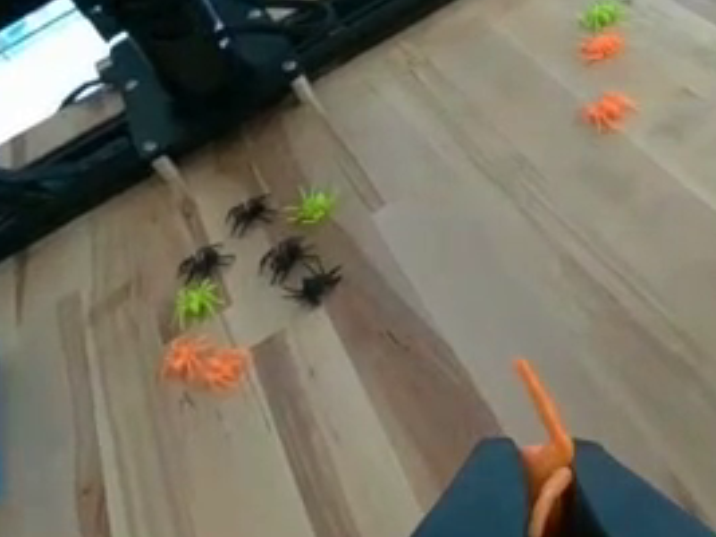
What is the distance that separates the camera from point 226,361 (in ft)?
1.489

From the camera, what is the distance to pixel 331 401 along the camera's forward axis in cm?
40.2

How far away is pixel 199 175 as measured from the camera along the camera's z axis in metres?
0.601

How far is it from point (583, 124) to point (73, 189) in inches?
13.88

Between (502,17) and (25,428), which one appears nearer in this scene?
(25,428)

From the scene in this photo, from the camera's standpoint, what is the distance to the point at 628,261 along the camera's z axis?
38.1cm

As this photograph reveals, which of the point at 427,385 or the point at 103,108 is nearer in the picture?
the point at 427,385

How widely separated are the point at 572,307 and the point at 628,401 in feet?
0.196

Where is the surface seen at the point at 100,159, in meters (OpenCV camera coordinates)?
(-0.172, -0.073, 0.624)

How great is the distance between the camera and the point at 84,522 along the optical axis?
0.417 meters

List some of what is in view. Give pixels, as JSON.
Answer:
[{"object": "orange spider", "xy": [537, 441]}]

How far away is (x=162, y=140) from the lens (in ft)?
1.989

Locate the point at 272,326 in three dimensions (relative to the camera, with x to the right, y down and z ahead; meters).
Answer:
(-0.043, 0.030, 0.458)

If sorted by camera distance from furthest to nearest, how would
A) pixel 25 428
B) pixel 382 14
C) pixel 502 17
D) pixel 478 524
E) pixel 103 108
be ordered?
1. pixel 103 108
2. pixel 382 14
3. pixel 502 17
4. pixel 25 428
5. pixel 478 524

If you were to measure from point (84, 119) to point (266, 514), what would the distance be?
1.514 feet

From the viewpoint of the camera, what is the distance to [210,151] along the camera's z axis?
618 mm

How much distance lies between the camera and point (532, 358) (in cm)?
36.7

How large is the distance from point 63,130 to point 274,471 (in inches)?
17.62
